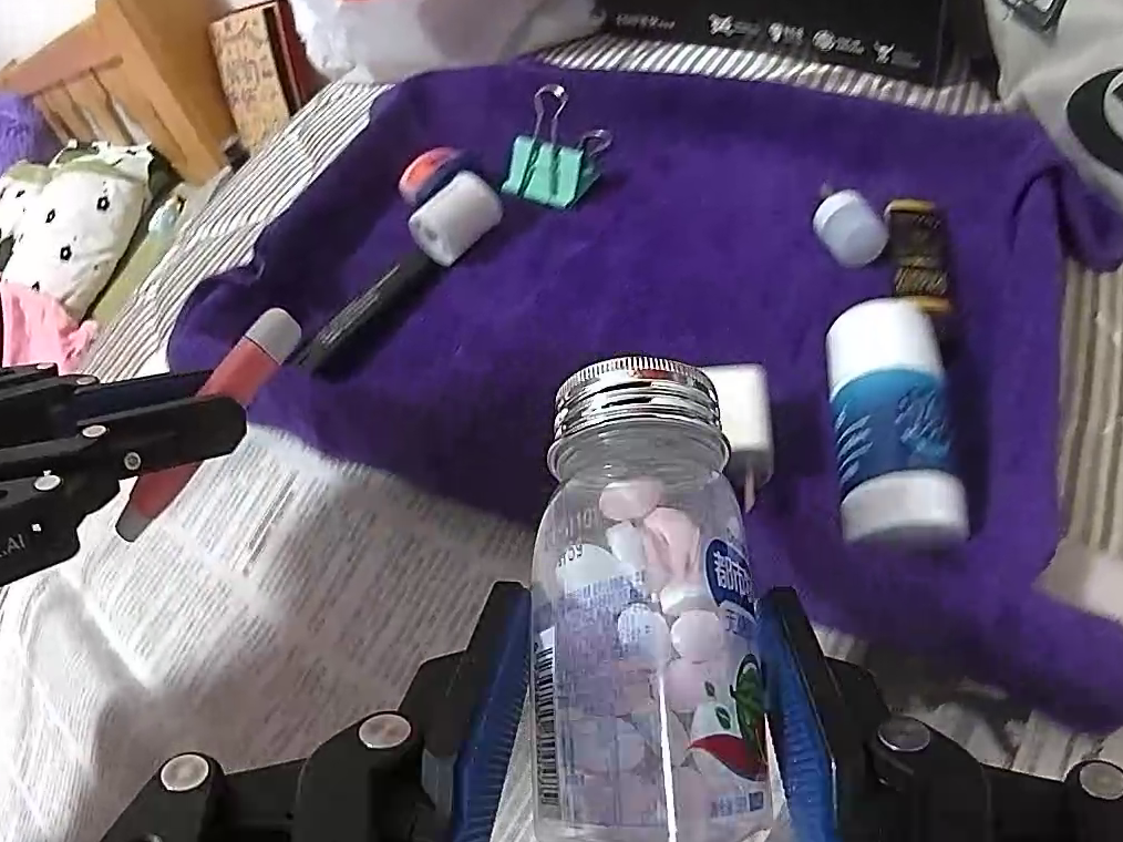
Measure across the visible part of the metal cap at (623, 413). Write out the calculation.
Real size ≈ 2.9 cm
Endpoints: (555, 417), (719, 409)
Size in the image = sqrt((719 - 555)^2 + (417 - 409)^2) = 164 px
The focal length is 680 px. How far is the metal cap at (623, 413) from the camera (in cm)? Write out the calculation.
Depth = focal length * real size / size in the image = 680 * 2.9 / 164 = 12.0 cm
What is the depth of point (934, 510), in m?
0.166
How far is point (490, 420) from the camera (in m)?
0.246
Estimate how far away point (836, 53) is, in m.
0.337
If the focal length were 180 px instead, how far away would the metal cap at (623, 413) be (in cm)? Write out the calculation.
Depth = focal length * real size / size in the image = 180 * 2.9 / 164 = 3.2 cm
